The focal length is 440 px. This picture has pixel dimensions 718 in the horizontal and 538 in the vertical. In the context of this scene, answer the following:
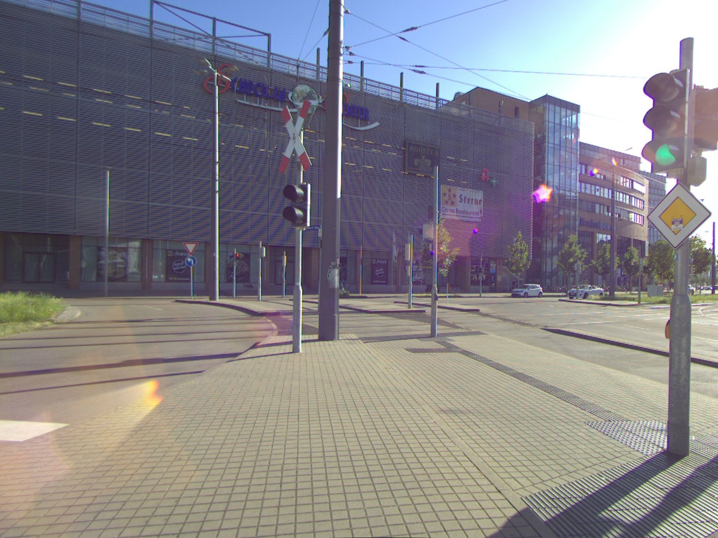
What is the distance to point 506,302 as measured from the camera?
27.4 m

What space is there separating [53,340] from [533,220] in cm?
7074

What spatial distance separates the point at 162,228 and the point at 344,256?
1851cm

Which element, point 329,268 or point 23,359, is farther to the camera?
point 329,268

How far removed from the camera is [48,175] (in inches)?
1478

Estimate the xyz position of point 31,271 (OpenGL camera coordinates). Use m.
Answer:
(-27.72, -0.19, -39.33)

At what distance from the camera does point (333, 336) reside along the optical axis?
10.1 metres

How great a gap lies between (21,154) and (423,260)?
3486 centimetres

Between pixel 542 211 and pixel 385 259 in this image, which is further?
pixel 542 211

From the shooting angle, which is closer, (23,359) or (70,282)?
(23,359)

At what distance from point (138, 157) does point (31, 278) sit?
1324 cm

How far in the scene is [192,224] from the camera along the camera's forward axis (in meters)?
42.3

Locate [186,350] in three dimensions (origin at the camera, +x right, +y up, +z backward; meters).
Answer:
(-3.36, -1.55, -8.88)

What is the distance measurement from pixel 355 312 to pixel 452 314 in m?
4.32

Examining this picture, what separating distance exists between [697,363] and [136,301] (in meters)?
21.9

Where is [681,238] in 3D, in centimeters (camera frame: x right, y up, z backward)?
(289, 26, -379)

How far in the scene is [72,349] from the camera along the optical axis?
8.94 metres

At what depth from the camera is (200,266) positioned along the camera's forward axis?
43479 mm

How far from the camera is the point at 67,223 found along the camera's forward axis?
3810 centimetres

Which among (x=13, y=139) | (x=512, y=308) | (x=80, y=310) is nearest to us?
(x=80, y=310)

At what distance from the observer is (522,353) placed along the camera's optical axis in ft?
28.8

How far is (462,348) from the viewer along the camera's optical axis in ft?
31.1

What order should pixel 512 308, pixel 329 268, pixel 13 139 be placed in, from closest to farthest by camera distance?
pixel 329 268, pixel 512 308, pixel 13 139
